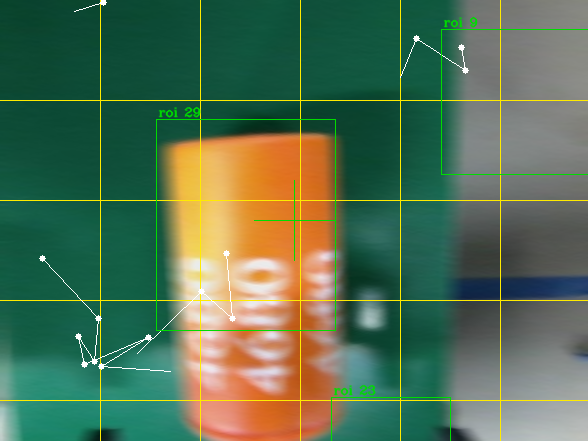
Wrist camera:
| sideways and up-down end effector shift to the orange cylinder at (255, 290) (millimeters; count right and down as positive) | [-8, -48] |
